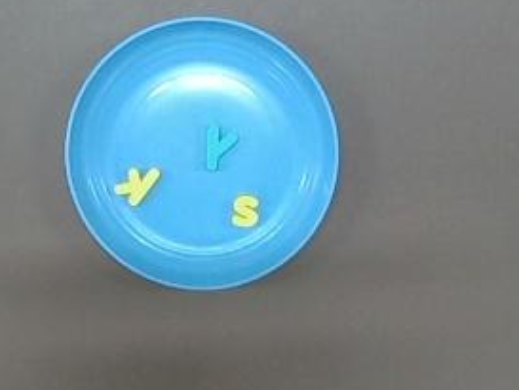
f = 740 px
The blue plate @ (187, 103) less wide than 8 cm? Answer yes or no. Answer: No.
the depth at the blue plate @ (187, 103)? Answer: About 54.7 cm from the camera.
